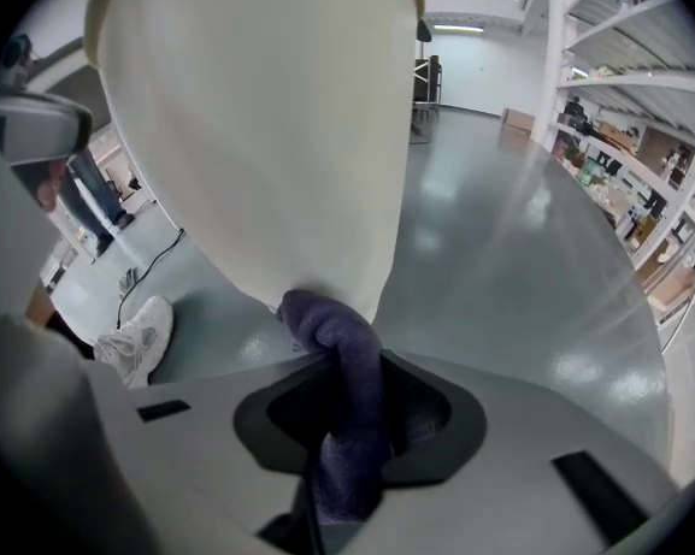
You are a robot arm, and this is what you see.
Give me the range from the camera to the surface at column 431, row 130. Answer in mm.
About 1123 mm
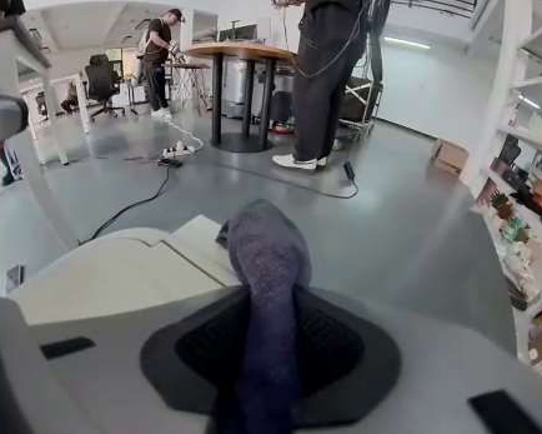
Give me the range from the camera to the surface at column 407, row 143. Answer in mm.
About 2613 mm
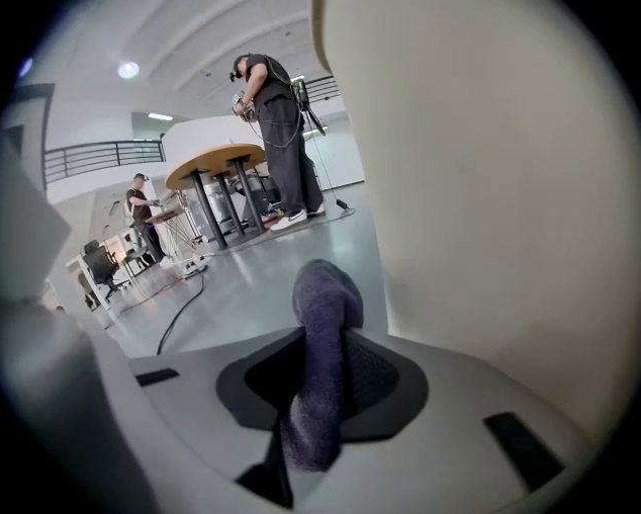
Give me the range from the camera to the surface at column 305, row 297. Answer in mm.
About 111 mm
